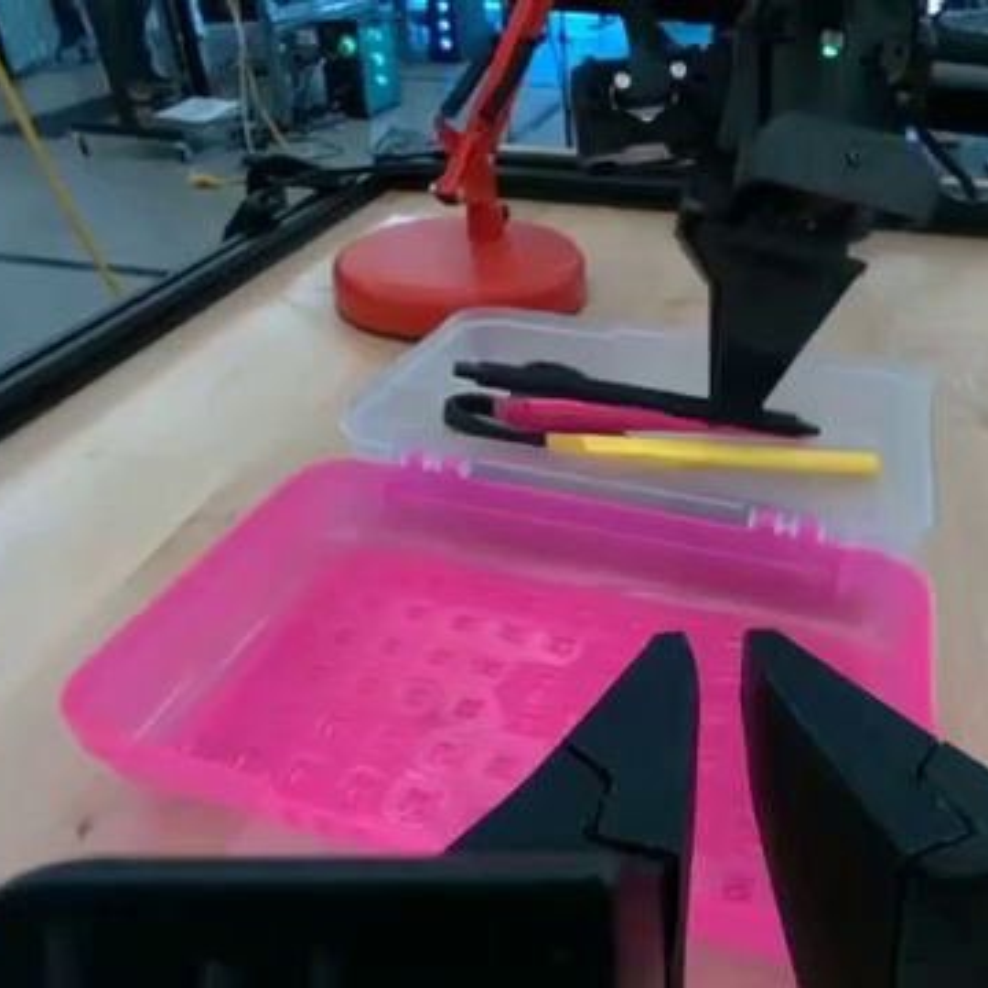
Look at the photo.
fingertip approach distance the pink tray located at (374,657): 6.5in
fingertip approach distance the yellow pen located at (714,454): 10.5in
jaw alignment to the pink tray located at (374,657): left: 3.8in; down: 3.8in
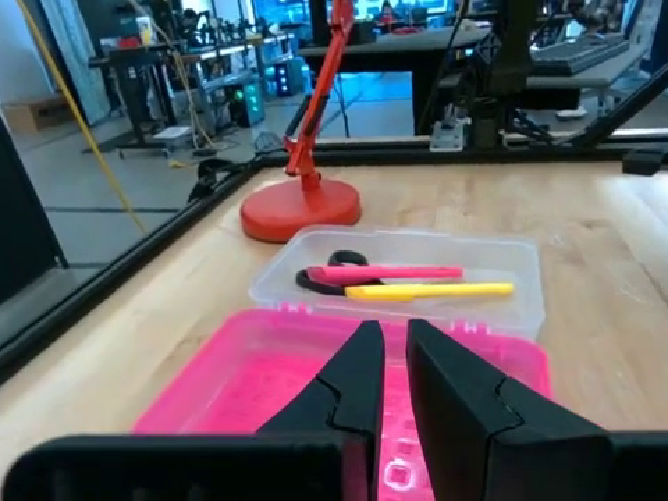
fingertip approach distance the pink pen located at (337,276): 10.8in
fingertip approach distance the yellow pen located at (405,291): 9.9in
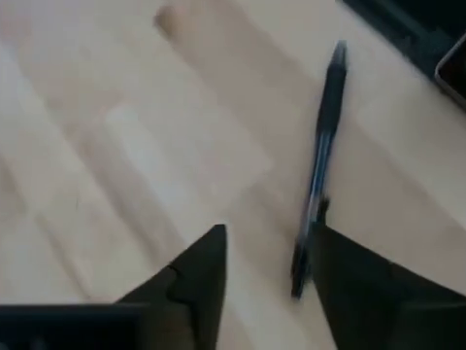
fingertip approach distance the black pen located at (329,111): 3.4in
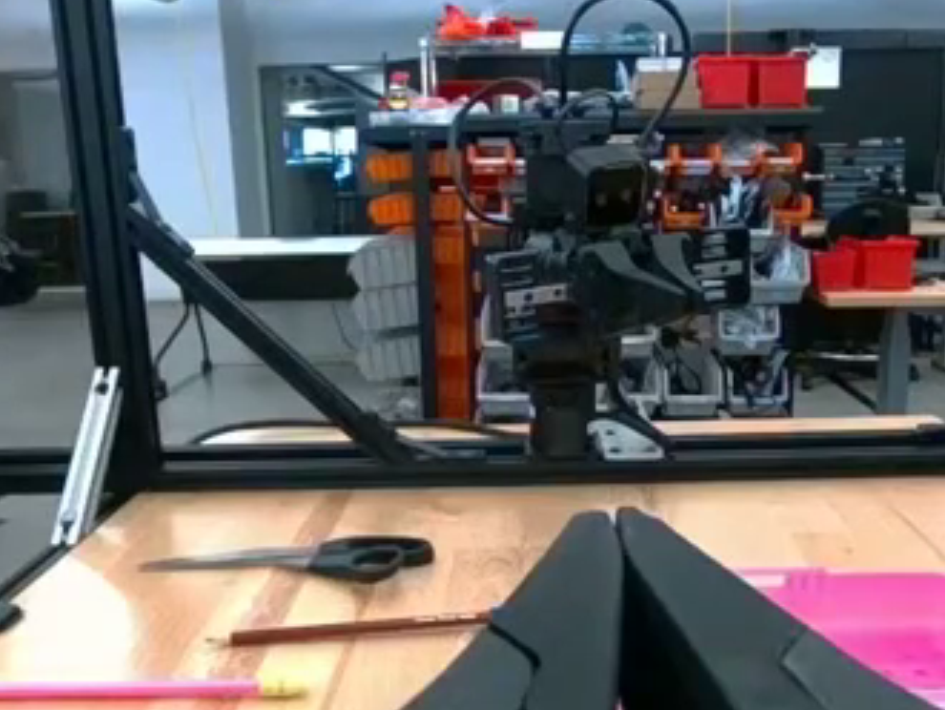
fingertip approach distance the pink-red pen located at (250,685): 11.0in
